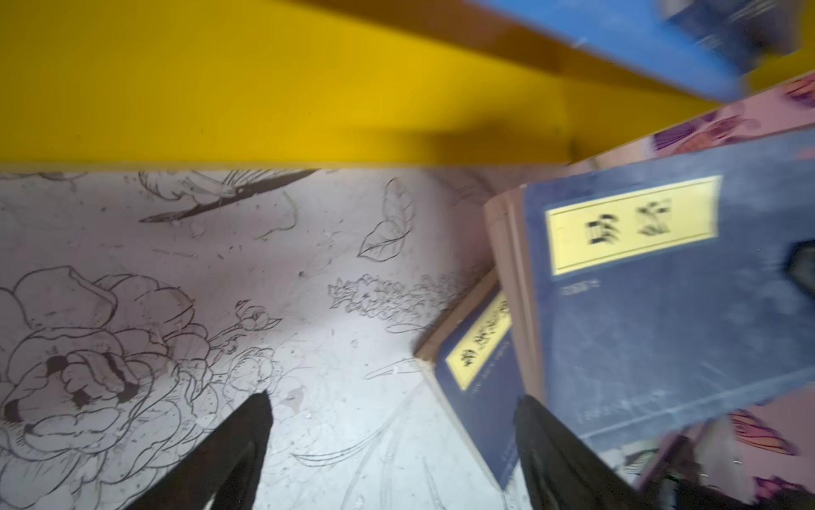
Please tell me the depth of the fanned navy book at [663, 317] as seen from the camera.
A. 14.9 cm
B. 30.5 cm
Answer: A
how much do i slide the jaws over and up or down so they're lined up on the yellow label at [601, 230]
A. 10.5 cm left, 3.2 cm up
B. 10.5 cm right, 3.2 cm down
C. 10.5 cm right, 3.2 cm up
D. 10.5 cm left, 3.2 cm down
Answer: C
how much further forward from the gripper tips to the yellow label at [601, 230]
A. 1.5 cm
B. 6.7 cm
C. 2.4 cm
D. 4.0 cm
Answer: B
How far must the arm move sideways so the gripper is aligned with the fanned navy book at [663, 317]?
A. 14.4 cm left
B. 14.4 cm right
Answer: B
